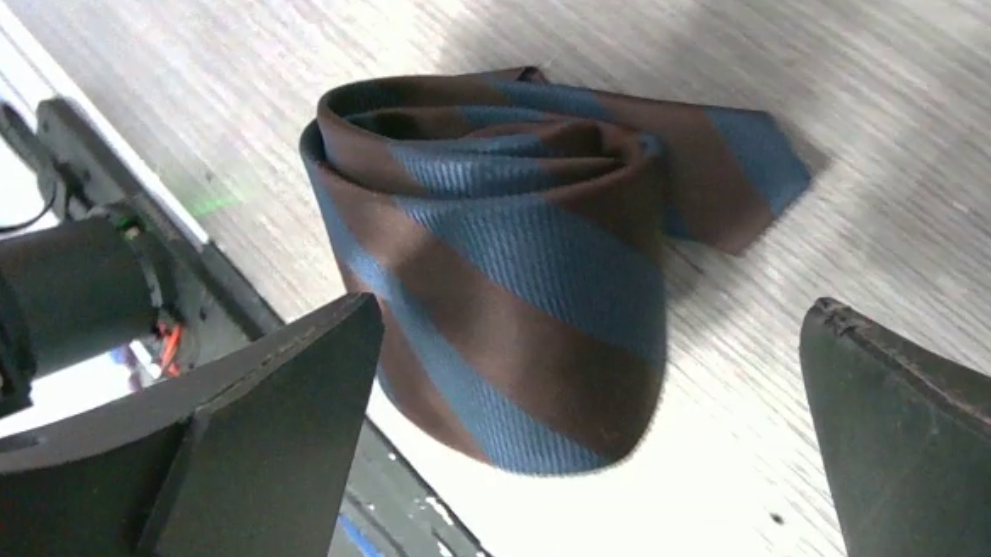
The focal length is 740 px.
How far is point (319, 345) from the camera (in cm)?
12.0
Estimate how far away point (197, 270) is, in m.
0.326
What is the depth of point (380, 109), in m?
0.171
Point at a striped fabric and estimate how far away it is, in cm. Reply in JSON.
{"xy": [504, 184], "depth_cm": 13.7}
